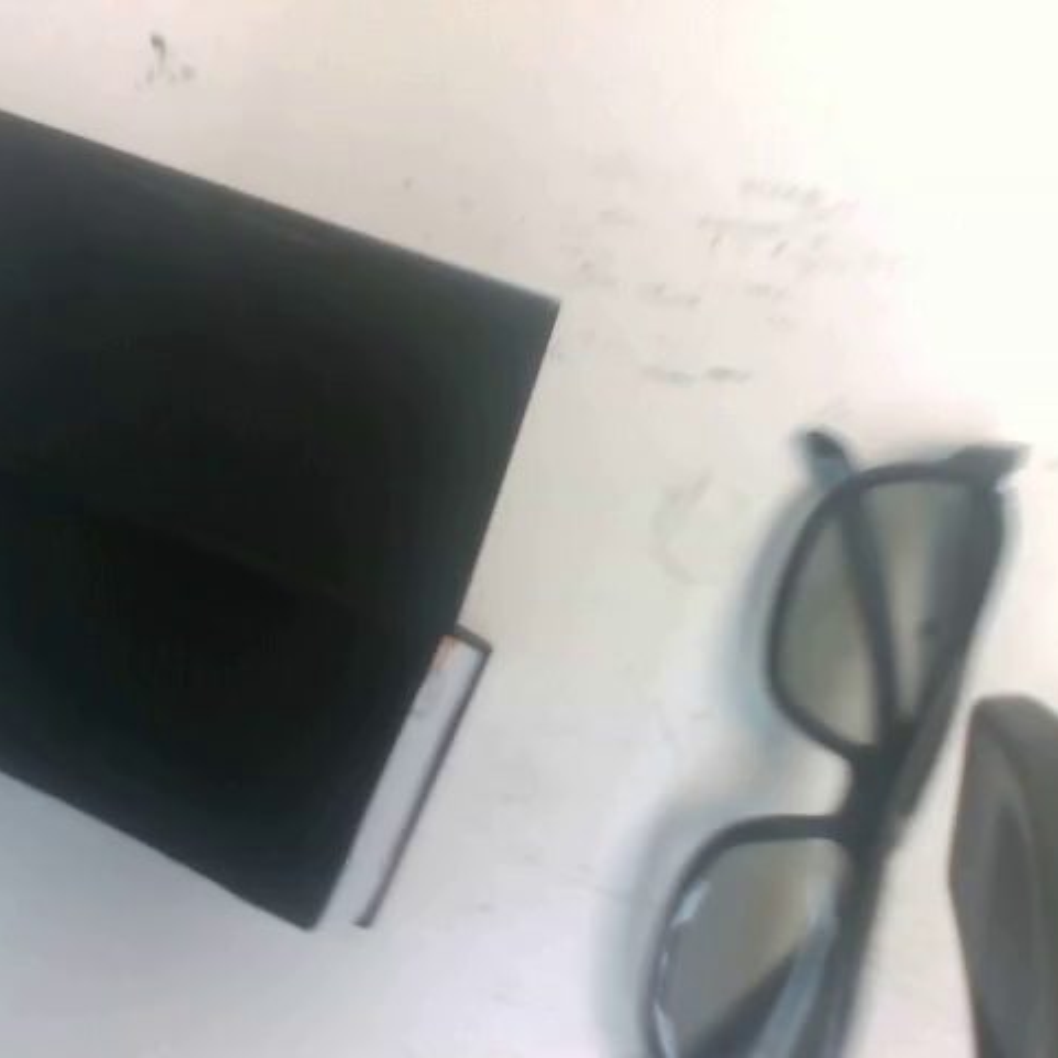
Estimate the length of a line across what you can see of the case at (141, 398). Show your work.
Actual size ≈ 13.0 cm
Opposite edges: (14, 776), (213, 185)
Size in pixels = sqrt((213 - 14)^2 + (776 - 185)^2) = 624 px
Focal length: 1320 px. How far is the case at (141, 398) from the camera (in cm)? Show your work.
Depth = focal length * actual size / size in pixels = 1320 * 13.0 / 624 = 27.5 cm
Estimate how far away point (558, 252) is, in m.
0.317
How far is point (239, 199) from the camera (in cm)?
27.1
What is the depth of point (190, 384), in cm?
27.4
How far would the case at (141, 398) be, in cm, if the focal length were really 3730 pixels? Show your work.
Depth = focal length * actual size / size in pixels = 3730 * 13.0 / 624 = 77.7 cm
